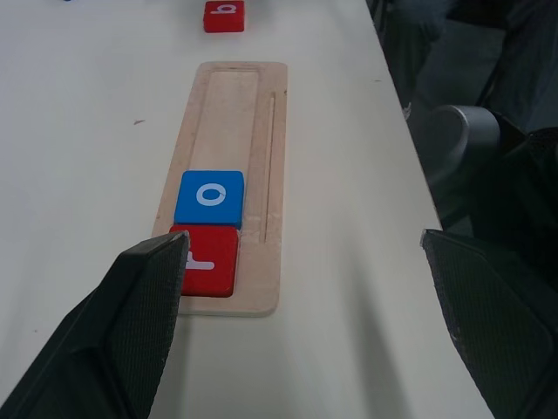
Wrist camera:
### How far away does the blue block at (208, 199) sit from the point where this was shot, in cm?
Roughly 16.1cm from the viewpoint.

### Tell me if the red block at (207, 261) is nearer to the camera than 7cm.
no

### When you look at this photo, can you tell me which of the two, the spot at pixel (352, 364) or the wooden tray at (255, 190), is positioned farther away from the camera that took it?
The wooden tray at (255, 190) sits farther back.

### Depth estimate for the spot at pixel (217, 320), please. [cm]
Approximately 13.9cm.

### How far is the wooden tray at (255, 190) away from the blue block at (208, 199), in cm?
The distance is about 2.4cm.

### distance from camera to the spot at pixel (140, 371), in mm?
Its depth is about 69mm.

